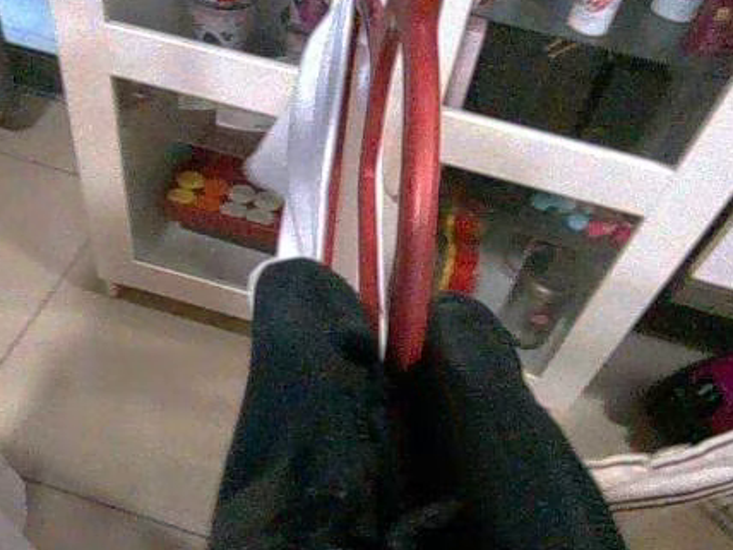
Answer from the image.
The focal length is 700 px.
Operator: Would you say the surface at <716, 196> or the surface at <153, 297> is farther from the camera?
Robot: surface at <153, 297>
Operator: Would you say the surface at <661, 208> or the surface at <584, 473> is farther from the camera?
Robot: surface at <661, 208>
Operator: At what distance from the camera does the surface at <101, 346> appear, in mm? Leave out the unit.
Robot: 990
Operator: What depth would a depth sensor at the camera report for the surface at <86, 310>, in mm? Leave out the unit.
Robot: 1028
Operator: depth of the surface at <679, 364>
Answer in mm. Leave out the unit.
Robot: 1102
